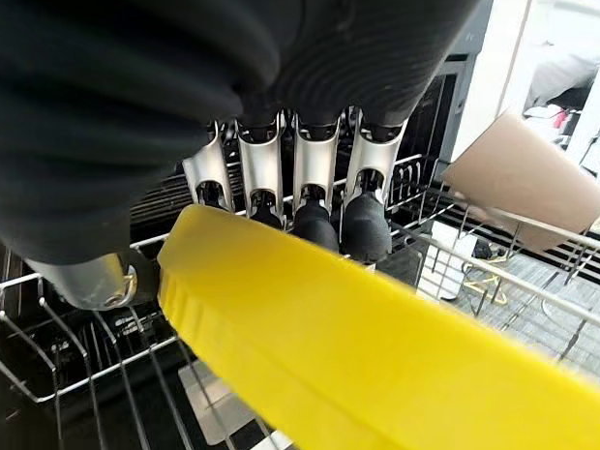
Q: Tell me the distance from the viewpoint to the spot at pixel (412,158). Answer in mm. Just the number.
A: 429
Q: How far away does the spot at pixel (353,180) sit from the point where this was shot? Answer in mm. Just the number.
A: 130
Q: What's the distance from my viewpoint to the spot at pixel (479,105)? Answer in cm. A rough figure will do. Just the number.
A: 49
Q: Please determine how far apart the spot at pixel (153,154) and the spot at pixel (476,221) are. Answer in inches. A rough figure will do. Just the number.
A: 17
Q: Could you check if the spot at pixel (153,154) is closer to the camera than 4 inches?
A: Yes
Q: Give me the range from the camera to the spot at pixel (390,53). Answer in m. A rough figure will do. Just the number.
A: 0.07
